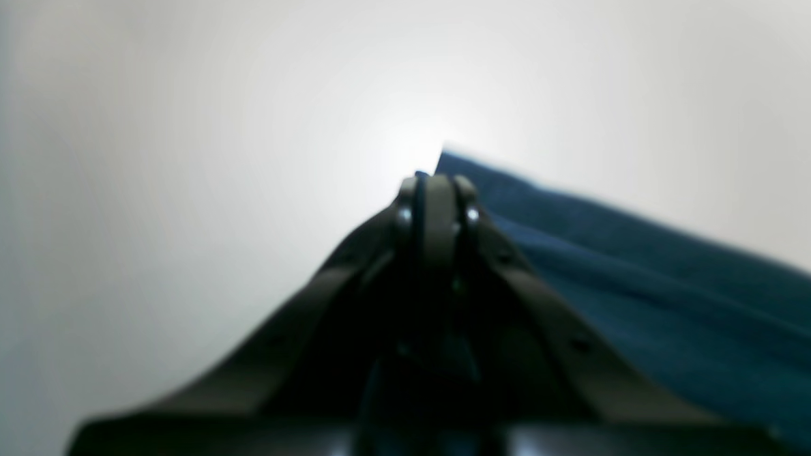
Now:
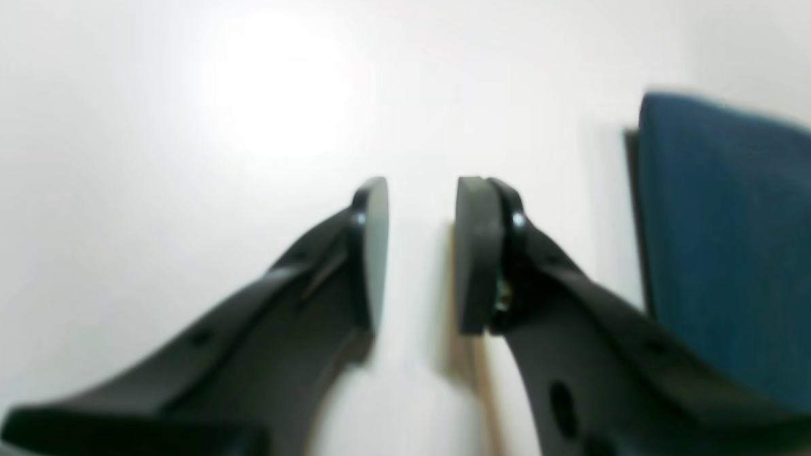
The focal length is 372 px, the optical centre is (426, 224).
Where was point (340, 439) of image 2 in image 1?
out of view
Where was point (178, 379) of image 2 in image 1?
on the gripper
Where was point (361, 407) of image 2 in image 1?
out of view
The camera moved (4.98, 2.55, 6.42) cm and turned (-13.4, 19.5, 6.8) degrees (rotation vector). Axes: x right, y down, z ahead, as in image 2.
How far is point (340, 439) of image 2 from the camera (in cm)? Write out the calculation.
Match in image 1: out of view, so can't triangulate
Estimated depth: about 10.9 cm
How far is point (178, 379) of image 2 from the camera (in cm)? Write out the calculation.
Match in image 1: it moves with the camera, so can't triangulate
Estimated depth: about 5.0 cm
